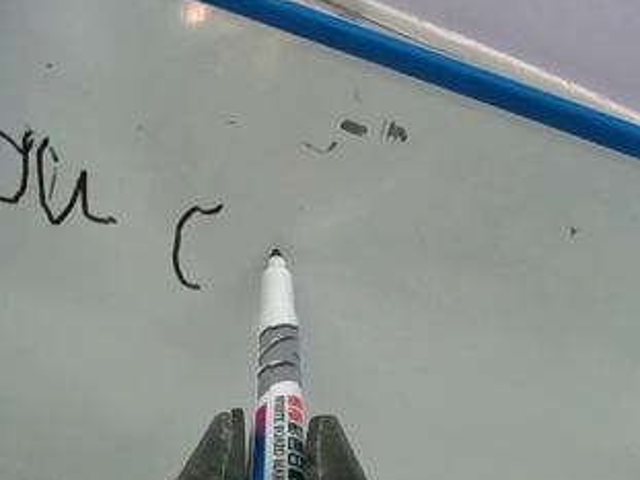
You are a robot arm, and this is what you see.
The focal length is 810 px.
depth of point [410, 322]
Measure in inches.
Approximately 8.5 inches.
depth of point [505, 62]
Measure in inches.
Approximately 24.1 inches.
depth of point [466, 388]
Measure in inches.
Approximately 8.6 inches.
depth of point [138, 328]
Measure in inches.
Approximately 9.5 inches.
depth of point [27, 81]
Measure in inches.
Approximately 8.5 inches.
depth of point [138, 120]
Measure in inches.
Approximately 8.4 inches.
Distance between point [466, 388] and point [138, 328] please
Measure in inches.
Estimated: 3.9 inches.
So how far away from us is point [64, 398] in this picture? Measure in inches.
It's roughly 10.3 inches from the lens.
